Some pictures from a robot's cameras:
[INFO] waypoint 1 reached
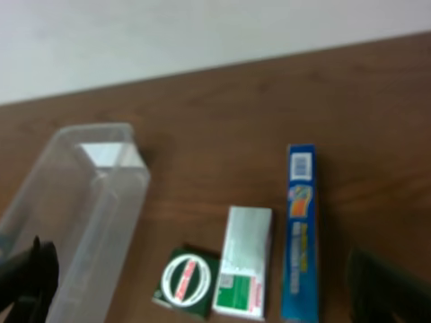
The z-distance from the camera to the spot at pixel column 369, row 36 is 54cm.
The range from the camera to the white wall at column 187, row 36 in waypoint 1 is 55cm.
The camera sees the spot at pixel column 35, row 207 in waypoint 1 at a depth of 38cm.
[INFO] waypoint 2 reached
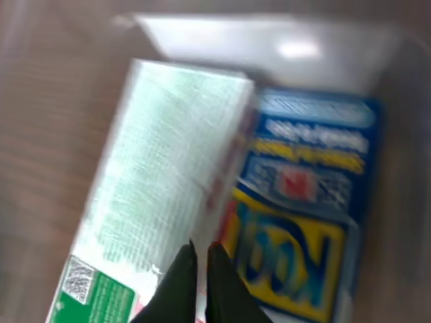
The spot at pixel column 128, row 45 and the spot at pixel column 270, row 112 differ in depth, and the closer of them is the spot at pixel column 270, row 112.
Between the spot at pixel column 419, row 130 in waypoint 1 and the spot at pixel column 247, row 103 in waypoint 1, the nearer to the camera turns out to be the spot at pixel column 419, row 130 in waypoint 1.
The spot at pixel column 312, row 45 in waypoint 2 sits 16cm from the camera.
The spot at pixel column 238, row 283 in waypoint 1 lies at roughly 31cm from the camera.
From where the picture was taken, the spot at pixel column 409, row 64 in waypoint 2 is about 15cm away.
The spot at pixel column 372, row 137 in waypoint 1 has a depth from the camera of 42cm.
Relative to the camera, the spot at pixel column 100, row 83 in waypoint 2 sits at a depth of 20cm.
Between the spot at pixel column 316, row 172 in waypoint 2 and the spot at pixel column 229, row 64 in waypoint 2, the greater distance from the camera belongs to the spot at pixel column 229, row 64 in waypoint 2.
